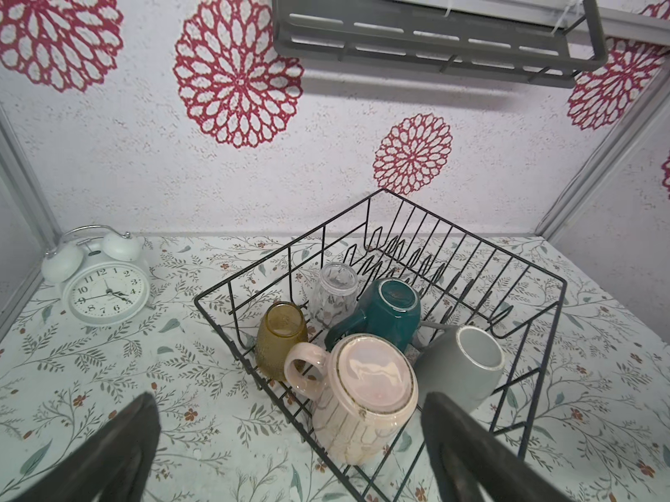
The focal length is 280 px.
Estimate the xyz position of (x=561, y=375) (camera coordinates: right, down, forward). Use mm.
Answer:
(346, 180, 489)

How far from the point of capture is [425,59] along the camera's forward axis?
0.398 metres

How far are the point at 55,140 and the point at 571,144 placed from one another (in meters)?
1.004

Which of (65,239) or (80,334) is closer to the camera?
(80,334)

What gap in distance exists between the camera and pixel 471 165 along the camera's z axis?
660 mm

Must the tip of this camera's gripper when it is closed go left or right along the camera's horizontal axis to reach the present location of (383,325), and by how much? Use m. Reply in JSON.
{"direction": "right", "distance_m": 0.066}

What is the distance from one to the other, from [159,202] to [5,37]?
0.270 meters

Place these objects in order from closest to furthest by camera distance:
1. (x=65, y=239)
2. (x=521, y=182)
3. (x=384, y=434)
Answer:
(x=384, y=434) → (x=65, y=239) → (x=521, y=182)

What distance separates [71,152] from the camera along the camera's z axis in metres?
0.399

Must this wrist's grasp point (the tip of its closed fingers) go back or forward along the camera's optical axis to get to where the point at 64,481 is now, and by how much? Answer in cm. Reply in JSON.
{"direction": "back", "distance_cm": 4.1}

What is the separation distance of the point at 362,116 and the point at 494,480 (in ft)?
1.734

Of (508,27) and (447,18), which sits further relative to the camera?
(508,27)

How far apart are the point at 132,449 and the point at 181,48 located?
469 mm

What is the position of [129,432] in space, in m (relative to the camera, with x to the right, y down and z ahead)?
(-0.057, 0.047, 0.071)

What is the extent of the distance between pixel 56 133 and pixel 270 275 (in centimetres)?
39.5

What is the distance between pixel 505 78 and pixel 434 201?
0.273m

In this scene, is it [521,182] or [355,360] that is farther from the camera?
[521,182]

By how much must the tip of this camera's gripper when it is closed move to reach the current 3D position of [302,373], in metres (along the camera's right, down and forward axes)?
(-0.030, 0.093, 0.253)

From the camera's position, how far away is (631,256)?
2.342ft

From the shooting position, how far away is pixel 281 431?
1.107 feet

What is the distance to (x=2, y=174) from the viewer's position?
1.237 ft

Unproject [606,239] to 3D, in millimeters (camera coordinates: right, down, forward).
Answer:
(629, -25, 751)

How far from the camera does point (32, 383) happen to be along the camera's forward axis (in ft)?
1.000

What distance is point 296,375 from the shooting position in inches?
12.48

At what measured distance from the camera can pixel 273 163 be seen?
20.42 inches

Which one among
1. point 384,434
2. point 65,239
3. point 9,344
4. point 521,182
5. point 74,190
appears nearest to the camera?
point 384,434

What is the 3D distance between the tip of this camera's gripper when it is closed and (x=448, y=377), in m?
0.287
